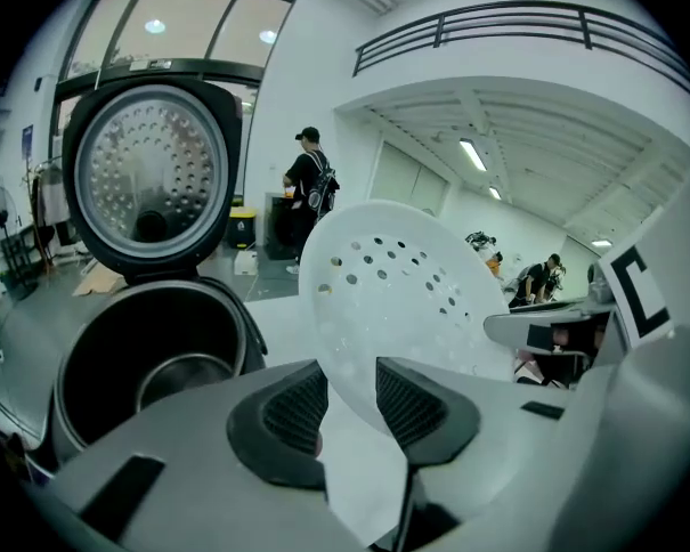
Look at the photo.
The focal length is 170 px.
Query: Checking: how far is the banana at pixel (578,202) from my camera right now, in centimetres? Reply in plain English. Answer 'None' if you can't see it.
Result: None
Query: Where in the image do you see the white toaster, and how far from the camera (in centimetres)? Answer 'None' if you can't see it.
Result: None
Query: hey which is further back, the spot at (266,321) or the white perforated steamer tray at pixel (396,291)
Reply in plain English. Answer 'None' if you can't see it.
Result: In terms of distance to the camera, between the spot at (266,321) and the white perforated steamer tray at pixel (396,291) the larger belongs to the spot at (266,321).
